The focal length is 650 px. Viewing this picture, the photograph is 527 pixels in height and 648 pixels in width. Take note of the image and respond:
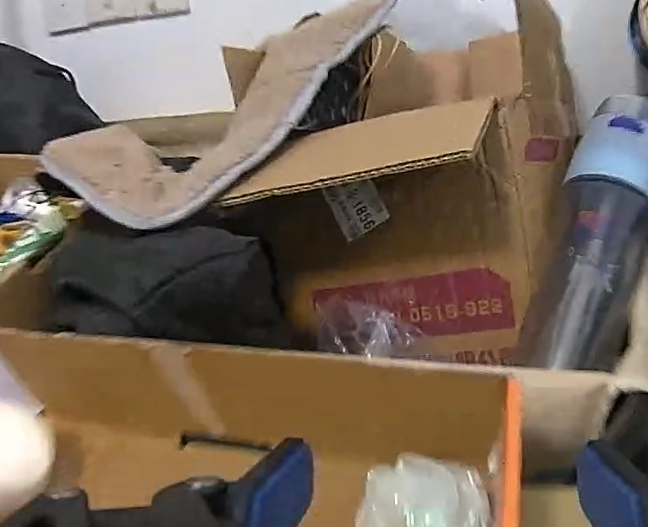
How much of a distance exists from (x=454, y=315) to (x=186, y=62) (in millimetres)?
603

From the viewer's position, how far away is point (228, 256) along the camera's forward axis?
367 mm

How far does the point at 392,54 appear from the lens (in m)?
0.655

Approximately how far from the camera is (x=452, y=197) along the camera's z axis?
440 mm

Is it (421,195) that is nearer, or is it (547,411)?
(547,411)

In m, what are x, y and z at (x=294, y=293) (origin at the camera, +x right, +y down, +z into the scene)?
(-0.023, 0.023, 0.504)

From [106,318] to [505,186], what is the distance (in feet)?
0.913

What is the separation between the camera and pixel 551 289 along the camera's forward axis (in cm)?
40.5

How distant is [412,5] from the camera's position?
0.678 meters

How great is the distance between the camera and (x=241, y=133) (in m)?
0.482

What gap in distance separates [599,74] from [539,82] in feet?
1.036

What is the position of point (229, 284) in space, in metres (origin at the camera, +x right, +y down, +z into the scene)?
(-0.054, 0.011, 0.367)

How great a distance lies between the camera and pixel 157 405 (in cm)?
36.0

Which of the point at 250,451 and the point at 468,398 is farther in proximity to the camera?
the point at 250,451

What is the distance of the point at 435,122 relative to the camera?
40.1 cm

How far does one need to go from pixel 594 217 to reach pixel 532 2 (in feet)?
0.648

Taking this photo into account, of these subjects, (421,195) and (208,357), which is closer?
(208,357)
